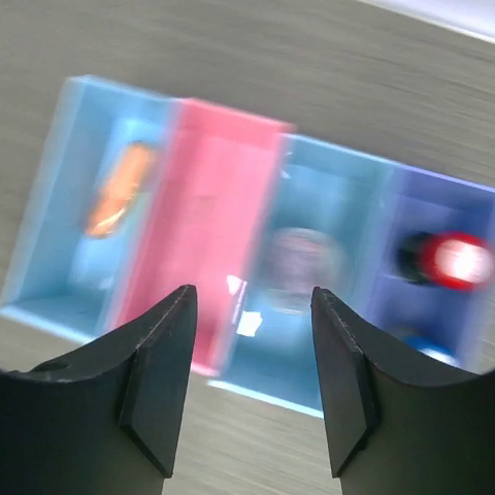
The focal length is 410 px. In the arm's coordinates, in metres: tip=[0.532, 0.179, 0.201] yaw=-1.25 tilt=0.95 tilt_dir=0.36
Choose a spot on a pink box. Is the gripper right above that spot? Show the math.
Pink box: pixel (201, 229)
Going straight down, the gripper lands at: (267, 287)
Gap right in the picture ≈ -0.054 m
Gap up in the picture ≈ 0.045 m
Picture right, in the arm's axes = (cos(yaw), sin(yaw)) = (cos(-1.25), sin(-1.25)) = (0.315, -0.949)
Picture up, in the arm's axes = (-sin(yaw), cos(yaw)) = (0.949, 0.315)
Move = gap right × picture right + gap up × picture up = -0.054 × (0.315, -0.949) + 0.045 × (0.949, 0.315) = (0.026, 0.065) m
New position = tip + move = (0.532, 0.179) + (0.026, 0.065) = (0.558, 0.244) m
Distance to move = √(0.026² + 0.065²) = 0.070 m
Lined up (within 0.02 m)? 0.070 ≥ 0.02, so no
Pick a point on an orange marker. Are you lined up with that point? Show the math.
Orange marker: pixel (121, 186)
Going straight down, the gripper lands at: (267, 287)
Gap right in the picture ≈ -0.117 m
Gap up in the picture ≈ 0.079 m
Picture right, in the arm's axes = (cos(yaw), sin(yaw)) = (cos(-1.25), sin(-1.25)) = (0.315, -0.949)
Picture up, in the arm's axes = (-sin(yaw), cos(yaw)) = (0.949, 0.315)
Move = gap right × picture right + gap up × picture up = -0.117 × (0.315, -0.949) + 0.079 × (0.949, 0.315) = (0.038, 0.136) m
New position = tip + move = (0.532, 0.179) + (0.038, 0.136) = (0.570, 0.315) m
Distance to move = √(0.038² + 0.136²) = 0.141 m
Lined up (within 0.02 m)? 0.141 ≥ 0.02, so no
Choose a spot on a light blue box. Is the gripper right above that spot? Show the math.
Light blue box: pixel (66, 273)
Going straight down, the gripper lands at: (267, 287)
Gap right in the picture ≈ -0.164 m
Gap up in the picture ≈ 0.009 m
Picture right, in the arm's axes = (cos(yaw), sin(yaw)) = (cos(-1.25), sin(-1.25)) = (0.315, -0.949)
Picture up, in the arm's axes = (-sin(yaw), cos(yaw)) = (0.949, 0.315)
Move = gap right × picture right + gap up × picture up = -0.164 × (0.315, -0.949) + 0.009 × (0.949, 0.315) = (-0.043, 0.158) m
New position = tip + move = (0.532, 0.179) + (-0.043, 0.158) = (0.489, 0.337) m
Distance to move = √((-0.043)² + 0.158²) = 0.164 m
Lined up (within 0.02 m)? 0.164 ≥ 0.02, so no
